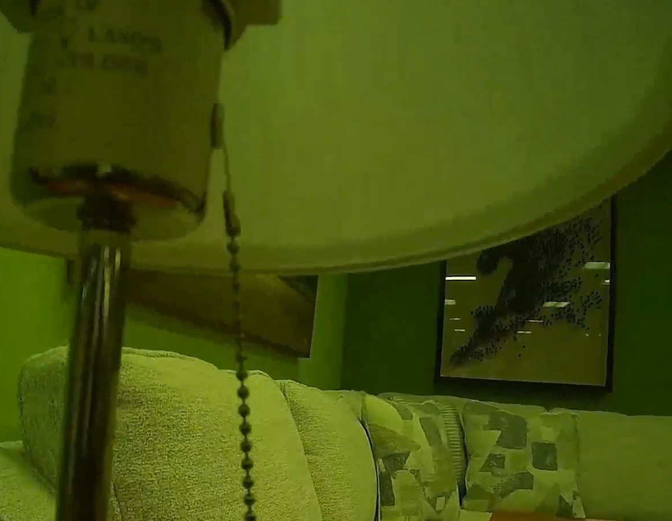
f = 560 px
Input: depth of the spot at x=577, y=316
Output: approximately 264.4 cm
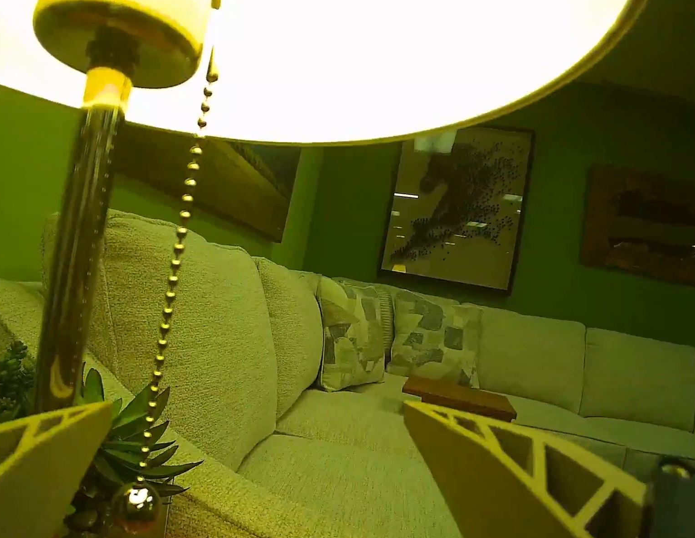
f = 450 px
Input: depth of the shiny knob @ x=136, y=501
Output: approximately 10.4 cm
